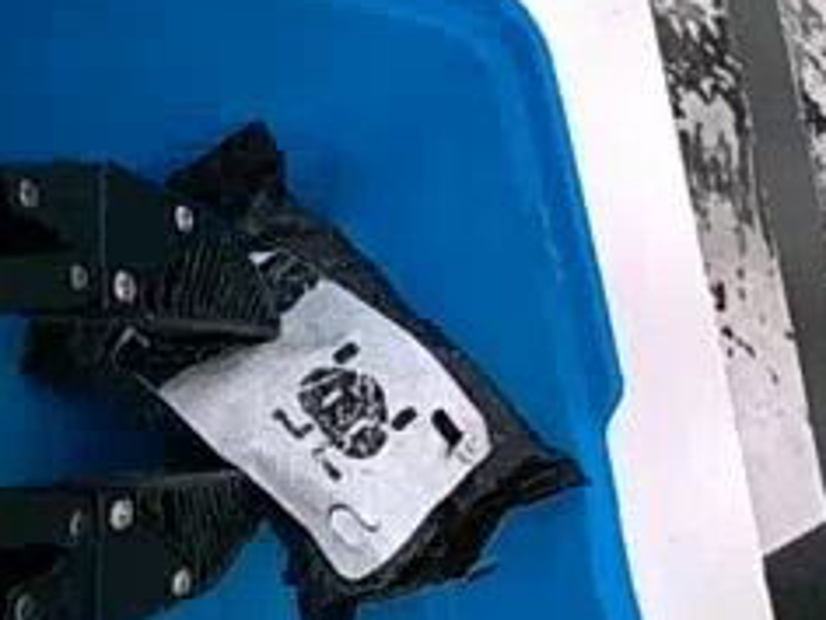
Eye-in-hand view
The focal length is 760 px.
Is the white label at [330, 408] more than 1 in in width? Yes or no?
Yes
